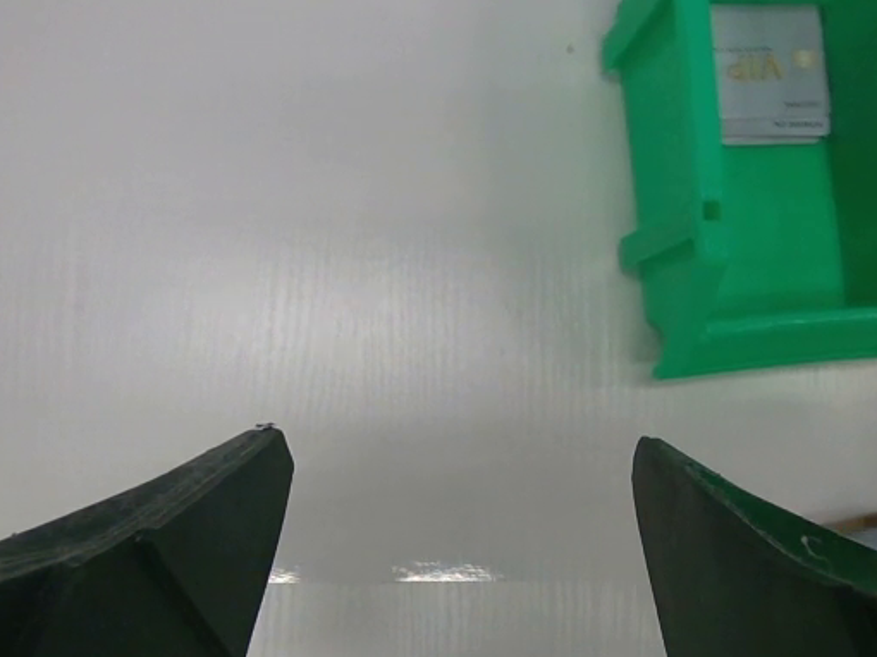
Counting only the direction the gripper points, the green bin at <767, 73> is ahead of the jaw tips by 222 mm.
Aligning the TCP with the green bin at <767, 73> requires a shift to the right.
